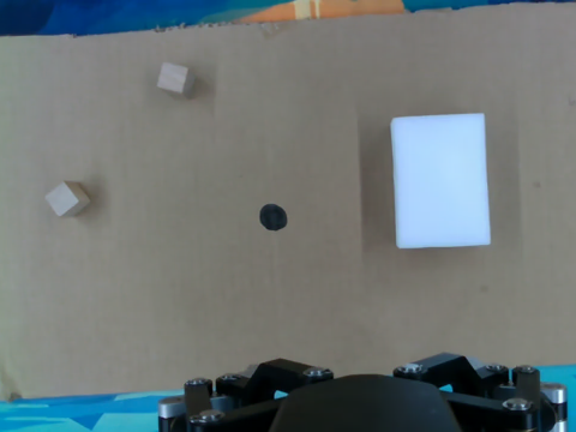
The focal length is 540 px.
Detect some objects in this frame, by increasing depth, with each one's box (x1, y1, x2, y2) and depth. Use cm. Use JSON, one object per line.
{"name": "white rectangular block", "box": [391, 114, 491, 248], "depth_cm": 41.1}
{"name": "small wooden cube", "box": [46, 181, 90, 216], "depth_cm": 41.8}
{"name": "small wooden cube", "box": [157, 62, 194, 97], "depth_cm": 41.9}
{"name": "clear tape", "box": [258, 22, 295, 38], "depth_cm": 44.0}
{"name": "black round disc", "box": [259, 204, 288, 230], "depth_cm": 44.2}

